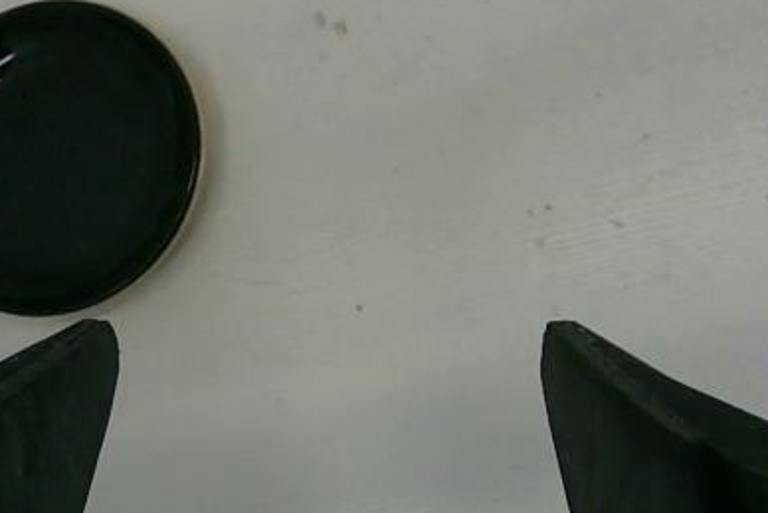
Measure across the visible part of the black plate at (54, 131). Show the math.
Actual span ~ 15.0 cm
Opposite edges: (49, 2), (49, 313)
Span in pixels = 313 - 2 = 311 px
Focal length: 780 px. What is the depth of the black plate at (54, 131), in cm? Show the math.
Depth = focal length * actual span / span in pixels = 780 * 15.0 / 311 = 37.6 cm
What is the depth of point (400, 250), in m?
0.347
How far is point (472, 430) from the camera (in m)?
0.334
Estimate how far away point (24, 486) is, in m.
0.110
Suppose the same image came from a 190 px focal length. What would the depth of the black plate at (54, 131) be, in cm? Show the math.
Depth = focal length * actual span / span in pixels = 190 * 15.0 / 311 = 9.2 cm
